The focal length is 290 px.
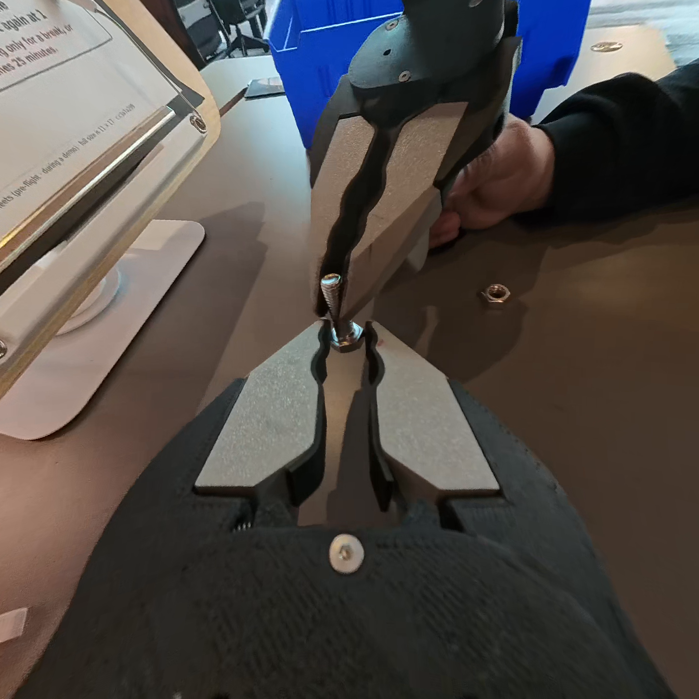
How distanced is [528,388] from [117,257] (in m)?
0.25

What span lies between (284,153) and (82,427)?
354 mm

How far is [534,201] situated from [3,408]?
40.7 cm

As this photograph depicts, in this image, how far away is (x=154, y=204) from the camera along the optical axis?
7.24 inches

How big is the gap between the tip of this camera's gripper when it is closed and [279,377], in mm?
66

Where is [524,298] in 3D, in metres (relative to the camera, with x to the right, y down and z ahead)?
(0.123, -0.036, 0.205)

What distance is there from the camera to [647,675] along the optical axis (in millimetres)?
41

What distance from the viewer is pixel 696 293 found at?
7.47 inches

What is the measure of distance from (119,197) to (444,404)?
0.20m

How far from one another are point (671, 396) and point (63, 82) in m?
0.38

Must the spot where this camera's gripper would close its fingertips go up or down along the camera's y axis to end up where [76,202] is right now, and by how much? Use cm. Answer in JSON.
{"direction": "up", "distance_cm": 6.3}

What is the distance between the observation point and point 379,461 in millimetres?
71

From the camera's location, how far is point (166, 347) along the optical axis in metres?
0.22

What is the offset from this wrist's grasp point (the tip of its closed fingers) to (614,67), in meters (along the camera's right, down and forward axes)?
(0.328, -0.334, 0.210)

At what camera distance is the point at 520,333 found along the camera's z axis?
19.1 centimetres

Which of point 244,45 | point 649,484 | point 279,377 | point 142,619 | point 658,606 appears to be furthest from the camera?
point 244,45

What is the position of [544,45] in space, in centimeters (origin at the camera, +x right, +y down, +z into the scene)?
(18.1, -28.2, 27.2)

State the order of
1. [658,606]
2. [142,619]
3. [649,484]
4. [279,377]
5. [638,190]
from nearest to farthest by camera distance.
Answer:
[142,619] → [279,377] → [658,606] → [649,484] → [638,190]

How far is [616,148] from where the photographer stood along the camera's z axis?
19.4 centimetres

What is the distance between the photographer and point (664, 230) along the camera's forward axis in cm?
22.0

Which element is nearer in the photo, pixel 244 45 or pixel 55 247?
pixel 55 247

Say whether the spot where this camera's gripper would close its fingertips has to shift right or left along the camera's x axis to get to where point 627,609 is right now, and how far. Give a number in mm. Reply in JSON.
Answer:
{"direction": "right", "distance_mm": 113}

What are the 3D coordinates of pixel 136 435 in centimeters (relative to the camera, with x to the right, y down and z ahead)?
(-13.7, 5.5, 18.9)

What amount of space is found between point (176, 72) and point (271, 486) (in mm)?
312

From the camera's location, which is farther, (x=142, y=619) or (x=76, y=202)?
(x=76, y=202)

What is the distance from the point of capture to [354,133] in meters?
0.14
